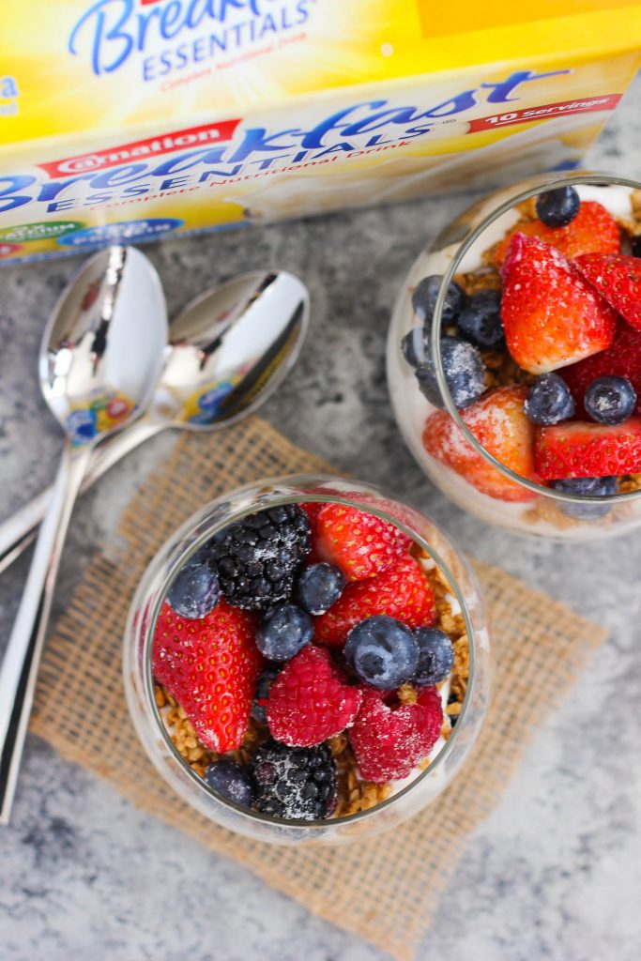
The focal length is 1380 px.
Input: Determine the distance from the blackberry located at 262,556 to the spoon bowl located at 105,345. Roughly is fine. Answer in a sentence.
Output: The distance of the blackberry located at 262,556 from the spoon bowl located at 105,345 is about 4 in.
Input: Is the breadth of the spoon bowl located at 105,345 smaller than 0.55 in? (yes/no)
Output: No.
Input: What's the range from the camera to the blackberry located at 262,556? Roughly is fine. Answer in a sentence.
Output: Measured from the camera, the blackberry located at 262,556 is 13 in away.
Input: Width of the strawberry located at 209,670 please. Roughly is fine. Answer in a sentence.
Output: The real width of the strawberry located at 209,670 is roughly 1 in.
